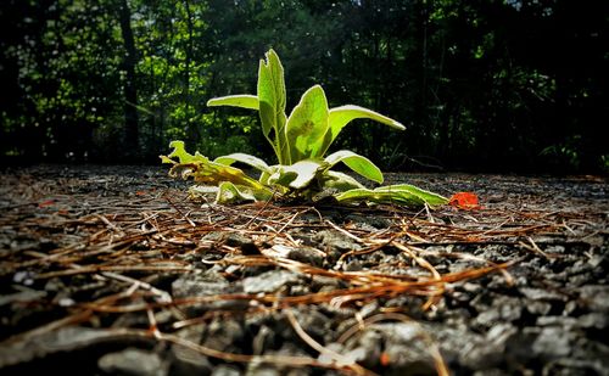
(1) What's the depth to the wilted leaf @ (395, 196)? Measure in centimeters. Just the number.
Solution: 40.3
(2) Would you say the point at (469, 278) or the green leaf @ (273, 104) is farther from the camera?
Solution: green leaf @ (273, 104)
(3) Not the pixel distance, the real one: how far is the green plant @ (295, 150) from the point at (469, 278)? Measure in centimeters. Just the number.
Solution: 22.2
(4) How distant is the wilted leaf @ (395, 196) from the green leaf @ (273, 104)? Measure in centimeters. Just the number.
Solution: 12.3
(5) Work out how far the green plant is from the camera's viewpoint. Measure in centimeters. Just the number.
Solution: 43.1
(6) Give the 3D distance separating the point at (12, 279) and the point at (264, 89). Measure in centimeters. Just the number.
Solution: 24.9
